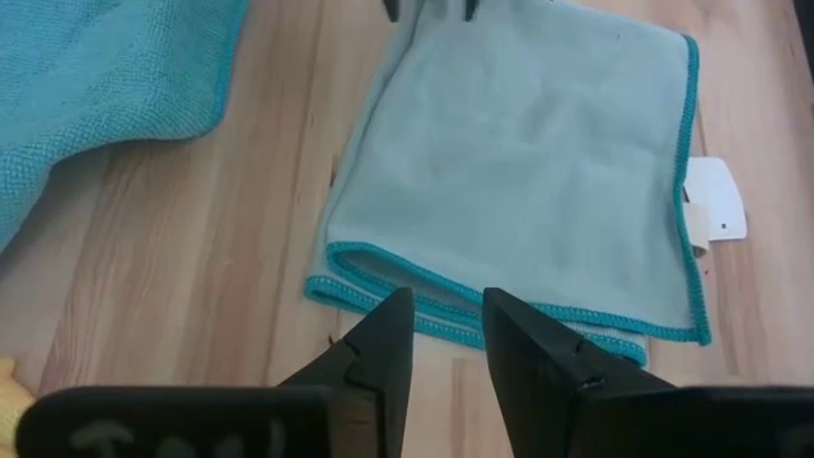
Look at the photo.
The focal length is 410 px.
Question: which way does the white tag need to move to get to the towels @ (394, 210)? left or right?
Answer: left

Question: Does moving the gripper forward 9 centimeters result in the fingertips passing the white tag? Yes or no?
Answer: No.

